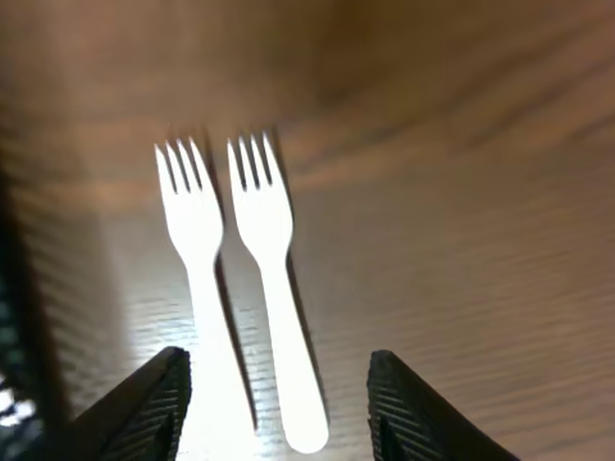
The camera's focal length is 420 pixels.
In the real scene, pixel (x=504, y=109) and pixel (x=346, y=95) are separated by 7 cm, point to point.
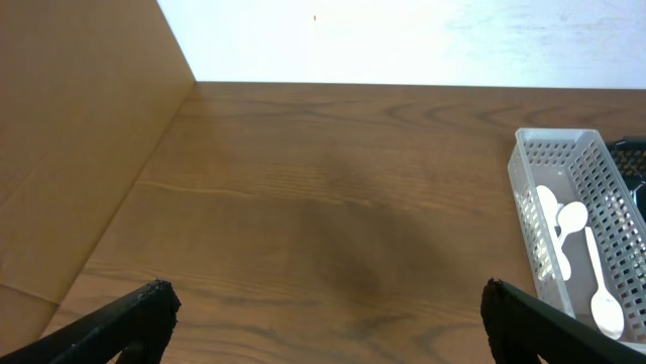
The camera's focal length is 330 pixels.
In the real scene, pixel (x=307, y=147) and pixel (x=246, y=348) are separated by 40 cm, point to point.
